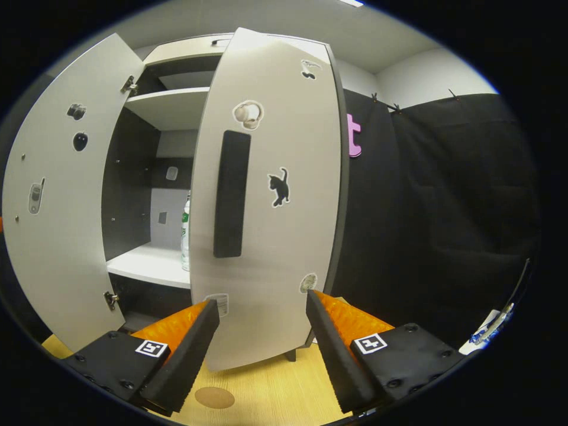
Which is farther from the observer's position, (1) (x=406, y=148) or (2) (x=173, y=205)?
(1) (x=406, y=148)

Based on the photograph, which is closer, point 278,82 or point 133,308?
point 278,82

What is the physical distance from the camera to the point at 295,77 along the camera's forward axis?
0.27m

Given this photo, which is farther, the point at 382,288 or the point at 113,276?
the point at 382,288

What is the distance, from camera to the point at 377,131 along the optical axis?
95.6cm

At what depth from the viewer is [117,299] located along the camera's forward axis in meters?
0.27

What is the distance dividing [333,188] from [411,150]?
3.368 feet

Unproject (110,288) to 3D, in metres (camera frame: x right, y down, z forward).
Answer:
(-0.392, 0.200, 0.259)

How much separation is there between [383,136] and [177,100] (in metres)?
1.10

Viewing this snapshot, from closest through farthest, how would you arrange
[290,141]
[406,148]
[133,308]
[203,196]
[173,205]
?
[203,196], [290,141], [133,308], [173,205], [406,148]

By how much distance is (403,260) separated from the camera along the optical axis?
36.91 inches

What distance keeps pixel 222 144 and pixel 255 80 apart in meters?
0.15

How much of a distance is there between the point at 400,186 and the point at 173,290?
1295mm

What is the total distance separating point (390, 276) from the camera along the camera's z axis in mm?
985

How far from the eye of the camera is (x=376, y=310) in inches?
39.39

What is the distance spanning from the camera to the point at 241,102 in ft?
0.72

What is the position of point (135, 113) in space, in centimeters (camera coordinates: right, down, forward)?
(-39.8, -32.8, 32.6)

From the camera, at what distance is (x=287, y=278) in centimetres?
30.4

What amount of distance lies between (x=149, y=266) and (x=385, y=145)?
128.4cm

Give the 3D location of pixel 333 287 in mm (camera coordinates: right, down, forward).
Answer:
(277, 445, 915)

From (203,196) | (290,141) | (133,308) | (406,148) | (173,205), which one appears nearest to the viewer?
(203,196)

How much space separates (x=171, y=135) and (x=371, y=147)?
100.0 cm

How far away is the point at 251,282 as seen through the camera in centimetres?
26.3
